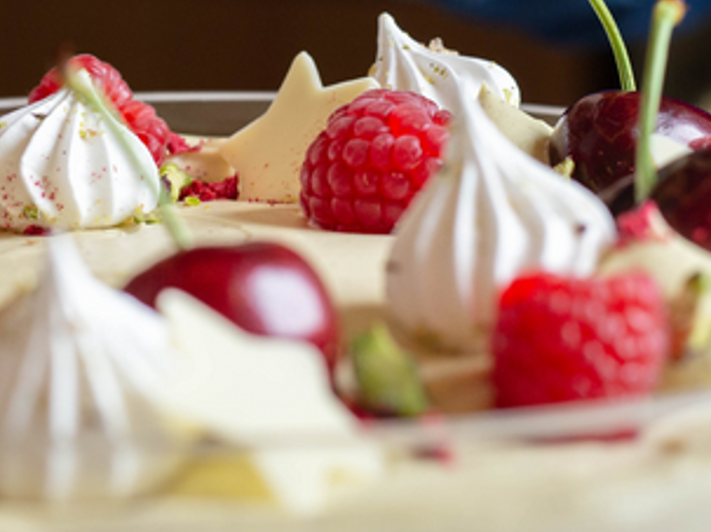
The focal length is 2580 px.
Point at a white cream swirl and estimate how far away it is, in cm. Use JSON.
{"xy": [486, 233], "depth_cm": 33.8}
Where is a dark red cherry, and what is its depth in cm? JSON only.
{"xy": [252, 291], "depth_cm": 31.7}
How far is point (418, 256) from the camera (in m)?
0.338
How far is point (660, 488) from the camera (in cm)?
29.0
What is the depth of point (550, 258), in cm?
33.7
